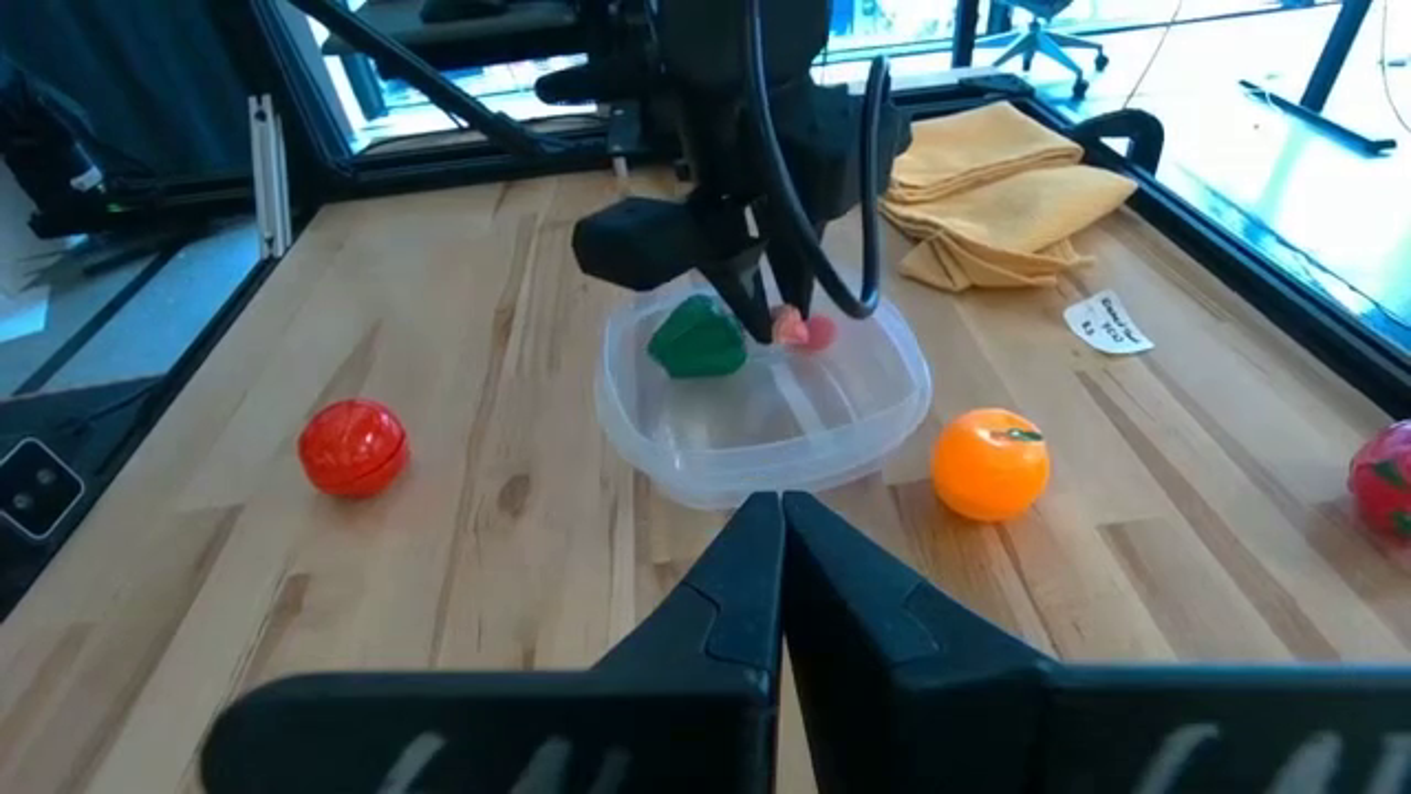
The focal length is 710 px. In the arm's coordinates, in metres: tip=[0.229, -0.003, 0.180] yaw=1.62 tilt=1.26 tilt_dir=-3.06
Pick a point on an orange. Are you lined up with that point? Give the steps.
Orange: at (991, 466)
Where the gripper would land if lowered straight down: below the picture
Gap right in the picture ≈ 0.102 m
Gap up in the picture ≈ 0.162 m
Picture right, in the arm's axes = (cos(yaw), sin(yaw)) = (cos(1.62), sin(1.62)) = (-0.049, 0.999)
Picture up, in the arm's axes = (-sin(yaw), cos(yaw)) = (-0.999, -0.049)
Move = gap right × picture right + gap up × picture up = 0.102 × (-0.049, 0.999) + 0.162 × (-0.999, -0.049) = (-0.167, 0.094) m
Target = tip + move = (0.229, -0.003) + (-0.167, 0.094) = (0.062, 0.091) m
Length of the move = √((-0.167)² + 0.094²) = 0.192 m
Lined up (within 0.02 m)? 0.192 ≥ 0.02, so no
